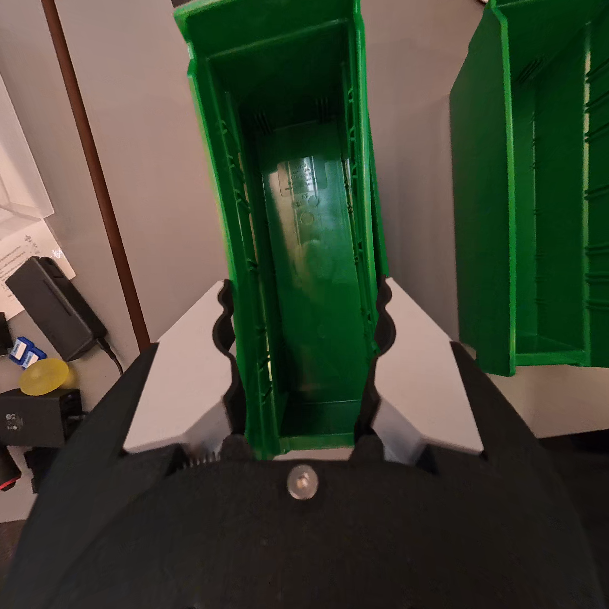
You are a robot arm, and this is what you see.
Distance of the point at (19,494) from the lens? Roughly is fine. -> 375 millimetres.
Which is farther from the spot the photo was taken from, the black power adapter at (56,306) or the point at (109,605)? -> The black power adapter at (56,306).
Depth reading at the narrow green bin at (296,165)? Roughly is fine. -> 220 millimetres.
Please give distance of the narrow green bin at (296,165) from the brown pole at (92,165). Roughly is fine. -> 281 millimetres.
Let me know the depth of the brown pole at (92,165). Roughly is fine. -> 319 millimetres.
